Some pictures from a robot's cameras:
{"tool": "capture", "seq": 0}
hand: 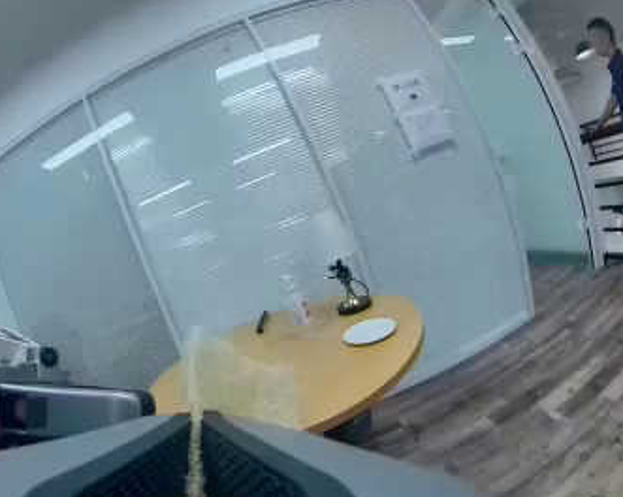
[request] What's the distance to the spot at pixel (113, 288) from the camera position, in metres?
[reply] 1.31 m
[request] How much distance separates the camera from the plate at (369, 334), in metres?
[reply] 0.84 m
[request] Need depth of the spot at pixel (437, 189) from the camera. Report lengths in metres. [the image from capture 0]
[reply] 1.69 m
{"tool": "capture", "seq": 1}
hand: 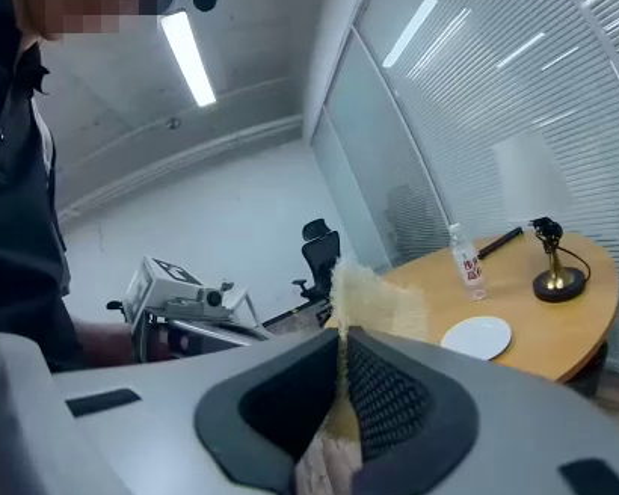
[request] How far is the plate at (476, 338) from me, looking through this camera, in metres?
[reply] 0.41 m
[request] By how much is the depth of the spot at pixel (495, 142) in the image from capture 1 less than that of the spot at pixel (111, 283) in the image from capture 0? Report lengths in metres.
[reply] 0.60 m
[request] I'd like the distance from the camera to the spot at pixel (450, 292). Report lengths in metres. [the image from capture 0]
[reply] 1.73 m
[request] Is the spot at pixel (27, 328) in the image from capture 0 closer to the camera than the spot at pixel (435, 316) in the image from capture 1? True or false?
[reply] False
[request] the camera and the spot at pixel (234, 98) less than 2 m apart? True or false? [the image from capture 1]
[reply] False
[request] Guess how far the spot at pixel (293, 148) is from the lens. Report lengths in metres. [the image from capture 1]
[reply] 3.41 m
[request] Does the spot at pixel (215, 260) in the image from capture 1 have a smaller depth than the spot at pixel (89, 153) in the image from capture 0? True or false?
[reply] False
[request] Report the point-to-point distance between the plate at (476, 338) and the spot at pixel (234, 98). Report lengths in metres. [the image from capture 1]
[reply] 3.52 m
